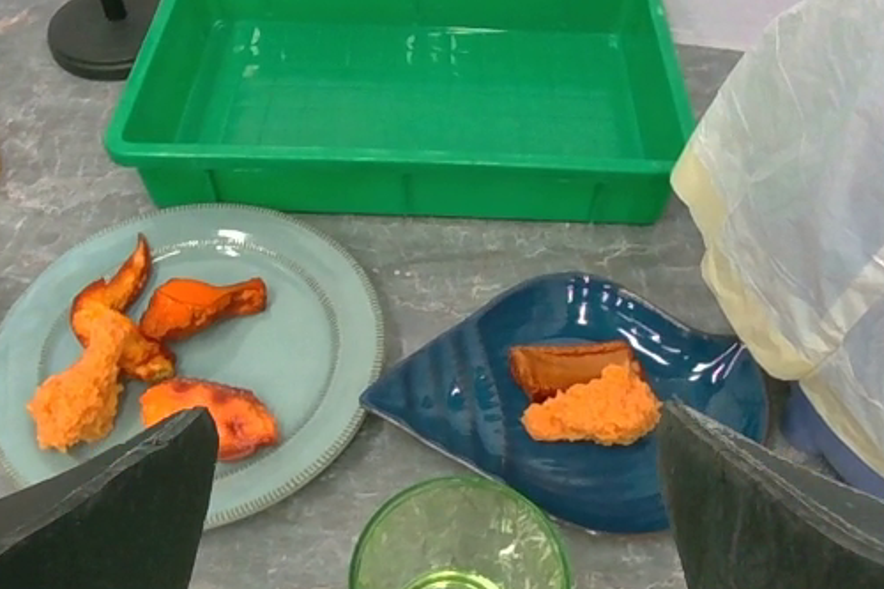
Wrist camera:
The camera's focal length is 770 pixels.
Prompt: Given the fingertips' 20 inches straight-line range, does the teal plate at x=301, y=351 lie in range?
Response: yes

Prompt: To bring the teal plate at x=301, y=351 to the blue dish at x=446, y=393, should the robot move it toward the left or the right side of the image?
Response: right

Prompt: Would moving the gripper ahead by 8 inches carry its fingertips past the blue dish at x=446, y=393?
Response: yes

